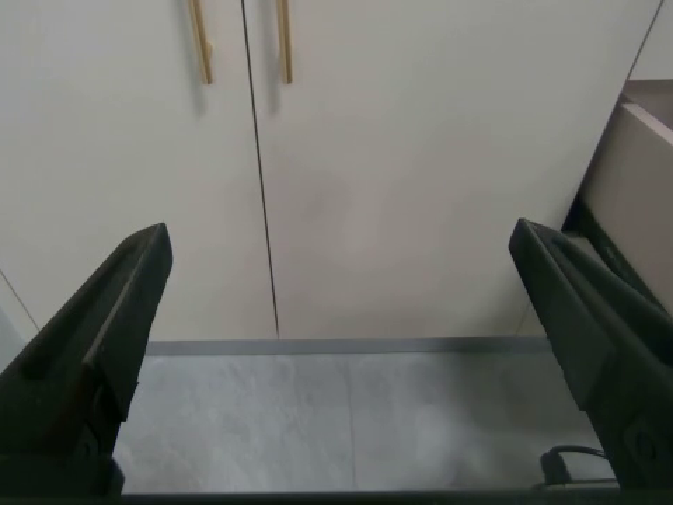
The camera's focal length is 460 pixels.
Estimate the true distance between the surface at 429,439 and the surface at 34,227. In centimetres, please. Approx. 66.3 cm
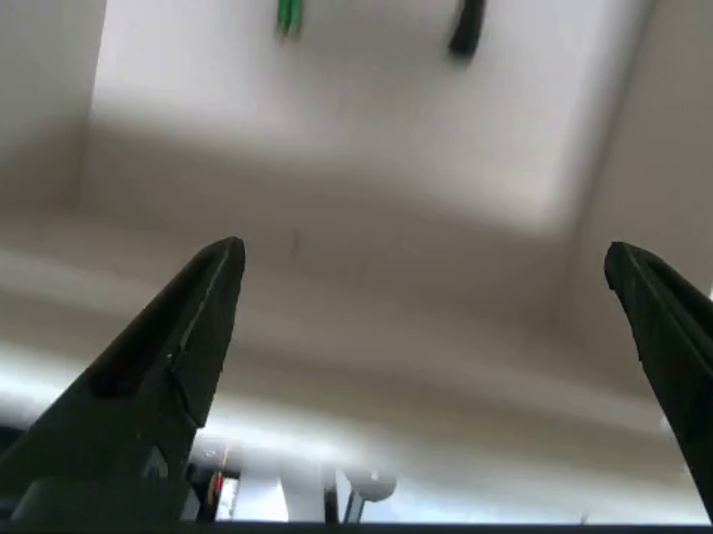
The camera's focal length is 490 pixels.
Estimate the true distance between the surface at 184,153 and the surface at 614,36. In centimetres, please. Approx. 28.3 cm
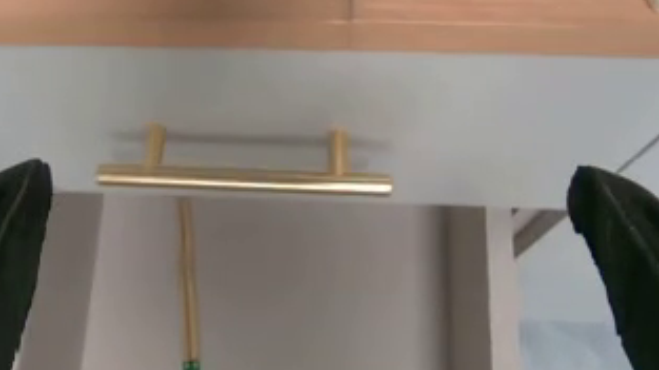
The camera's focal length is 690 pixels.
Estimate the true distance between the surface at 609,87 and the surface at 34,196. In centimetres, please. Approx. 24.9 cm
